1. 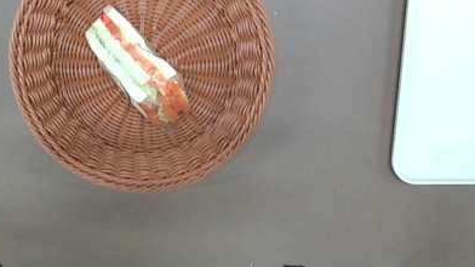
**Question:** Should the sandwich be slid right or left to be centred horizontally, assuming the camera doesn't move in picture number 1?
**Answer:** right

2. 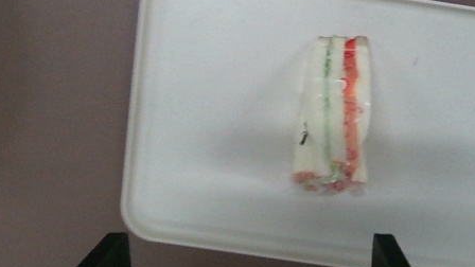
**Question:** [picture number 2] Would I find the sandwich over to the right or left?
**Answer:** right

